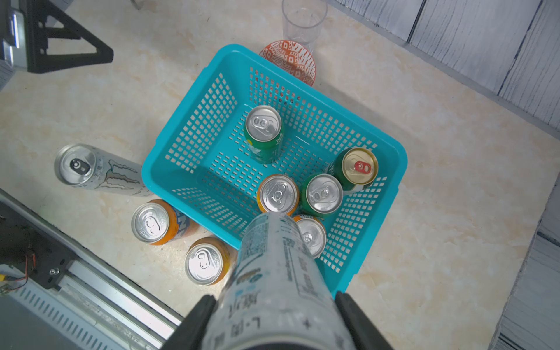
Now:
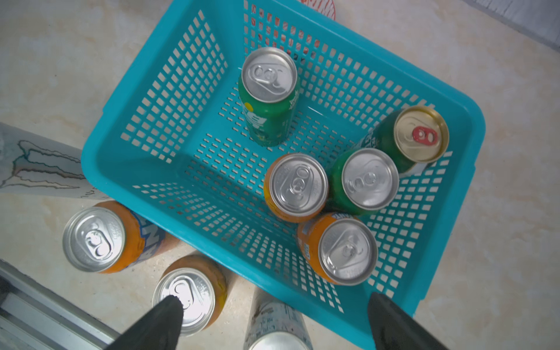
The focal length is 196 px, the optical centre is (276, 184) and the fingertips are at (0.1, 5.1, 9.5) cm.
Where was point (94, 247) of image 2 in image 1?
[149, 228]
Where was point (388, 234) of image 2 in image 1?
[339, 230]
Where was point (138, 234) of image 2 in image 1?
[175, 221]
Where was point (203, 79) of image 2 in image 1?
[219, 114]
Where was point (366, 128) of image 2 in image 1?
[336, 154]
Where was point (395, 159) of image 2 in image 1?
[342, 181]
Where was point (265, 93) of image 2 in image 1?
[260, 135]
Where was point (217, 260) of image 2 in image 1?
[225, 241]
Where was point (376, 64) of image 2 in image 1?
[337, 116]
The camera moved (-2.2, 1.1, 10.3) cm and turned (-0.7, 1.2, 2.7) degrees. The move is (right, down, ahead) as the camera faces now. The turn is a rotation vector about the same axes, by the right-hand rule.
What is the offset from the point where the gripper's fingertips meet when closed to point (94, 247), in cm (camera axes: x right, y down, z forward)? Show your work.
Match in image 1: (149, 228)
Lens distortion: small
Corrected for the turn = (149, 228) rotated by (0.7, -1.2, -2.7) degrees = (146, 232)
Shift in x = 146 - 94 = 52 px
Pixels from centre = 146 - 276 = -130 px
Depth = (focal length * move right - pixels from centre * move ahead) / shift = (196 * (-2.2) - (-130) * 10.3) / 52 = (-431.2 - (-1339)) / 52 = 907.8 / 52 = 17.5 cm
Right of the camera ~ -16.3 cm
Down from the camera ~ 5.2 cm
From the fingertips = (right, down, depth) - fingertips = (-16.3, 5.2, 17.5) - (0.1, 5.1, 9.5) = (-16.4, 0.1, 8.0) cm
Between the fingers? no
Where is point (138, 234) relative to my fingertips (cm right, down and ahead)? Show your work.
Match in image 1: (175, 221)
Lens distortion: small
Corrected for the turn = (175, 221) rotated by (0.7, -1.2, -2.7) degrees = (172, 224)
Shift in x = 172 - 138 = 34 px
Pixels from centre = 172 - 276 = -104 px
Depth = (focal length * move right - pixels from centre * move ahead) / shift = (196 * (-2.2) - (-104) * 10.3) / 34 = (-431.2 - (-1071.2)) / 34 = 640 / 34 = 18.8 cm
Right of the camera ~ -13.2 cm
Down from the camera ~ 4.5 cm
From the fingertips = (right, down, depth) - fingertips = (-13.2, 4.5, 18.8) - (0.1, 5.1, 9.5) = (-13.3, -0.6, 9.3) cm
Between the fingers? no
